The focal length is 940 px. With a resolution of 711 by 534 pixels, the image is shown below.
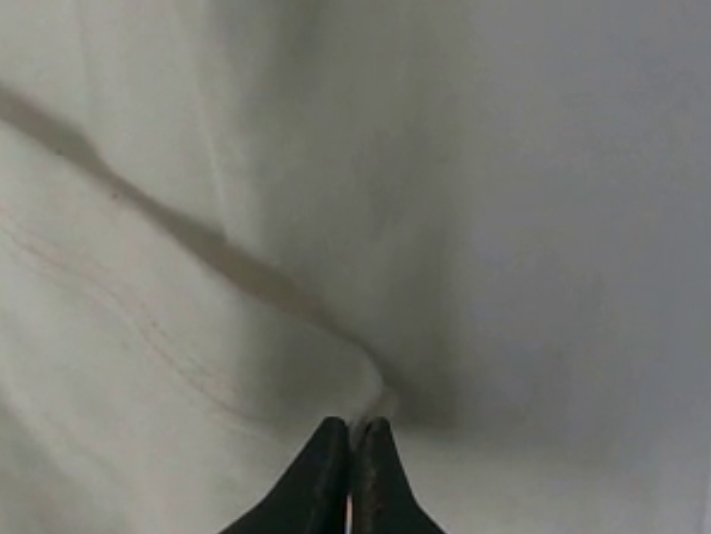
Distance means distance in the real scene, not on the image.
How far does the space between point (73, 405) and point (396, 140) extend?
80mm

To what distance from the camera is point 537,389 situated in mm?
145

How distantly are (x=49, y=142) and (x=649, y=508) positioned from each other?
0.11 metres

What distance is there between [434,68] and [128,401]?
0.08m

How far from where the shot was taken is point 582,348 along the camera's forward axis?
0.458ft

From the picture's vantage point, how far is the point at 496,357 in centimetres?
14.4

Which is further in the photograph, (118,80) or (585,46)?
(118,80)

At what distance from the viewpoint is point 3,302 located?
6.47 inches

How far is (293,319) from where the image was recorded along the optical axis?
149 mm

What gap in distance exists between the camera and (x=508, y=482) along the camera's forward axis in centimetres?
15.3

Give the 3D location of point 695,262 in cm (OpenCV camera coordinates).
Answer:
(4.8, -0.1, 13.0)

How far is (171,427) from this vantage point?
166 mm

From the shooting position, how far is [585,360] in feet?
0.46

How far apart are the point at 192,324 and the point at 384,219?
1.49 inches

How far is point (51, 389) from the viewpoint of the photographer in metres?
0.17

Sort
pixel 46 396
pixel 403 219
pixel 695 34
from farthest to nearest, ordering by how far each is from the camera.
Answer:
pixel 46 396 > pixel 403 219 > pixel 695 34

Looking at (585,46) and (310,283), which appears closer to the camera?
(585,46)

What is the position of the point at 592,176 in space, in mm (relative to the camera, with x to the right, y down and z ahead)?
(33, -12, 129)

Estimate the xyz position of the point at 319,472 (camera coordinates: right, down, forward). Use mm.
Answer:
(-4, 26, 118)

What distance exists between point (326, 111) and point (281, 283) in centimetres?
2.9

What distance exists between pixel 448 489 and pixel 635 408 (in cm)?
3.5

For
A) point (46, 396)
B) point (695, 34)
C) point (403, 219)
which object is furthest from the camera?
point (46, 396)

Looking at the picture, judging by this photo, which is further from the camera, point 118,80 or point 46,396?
point 46,396
